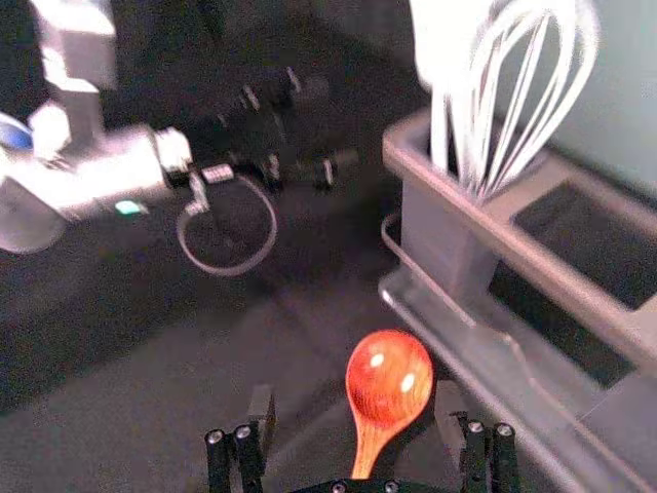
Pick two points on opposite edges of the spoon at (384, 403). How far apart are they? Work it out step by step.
Actual size: about 5.4 cm
Opposite edges: (350, 406), (427, 400)
Size in the image = sqrt((427 - 350)^2 + (406 - 400)^2) = 77 px
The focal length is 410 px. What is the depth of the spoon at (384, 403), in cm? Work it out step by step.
Depth = focal length * actual size / size in the image = 410 * 5.4 / 77 = 28.8 cm
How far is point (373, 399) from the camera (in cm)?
29.1
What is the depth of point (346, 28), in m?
0.673
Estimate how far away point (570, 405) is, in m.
0.279
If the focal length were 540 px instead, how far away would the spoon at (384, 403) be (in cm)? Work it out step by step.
Depth = focal length * actual size / size in the image = 540 * 5.4 / 77 = 37.9 cm
